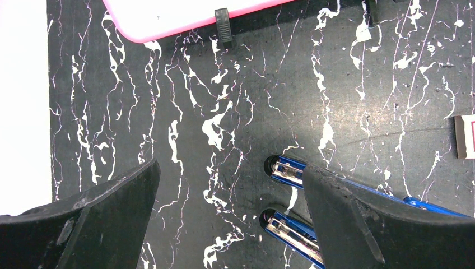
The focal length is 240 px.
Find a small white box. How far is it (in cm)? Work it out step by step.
Location: (464, 120)
Edges: (464, 115), (464, 158)
Size in pixels = 158 - 115 = 43 px
Physical size ≈ 3.8 cm
Depth = focal length · physical size / size in pixels = 240 · 3.8 / 43 = 21.2 cm
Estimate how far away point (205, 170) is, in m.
0.289
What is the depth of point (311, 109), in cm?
25.6
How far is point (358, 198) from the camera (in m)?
0.087
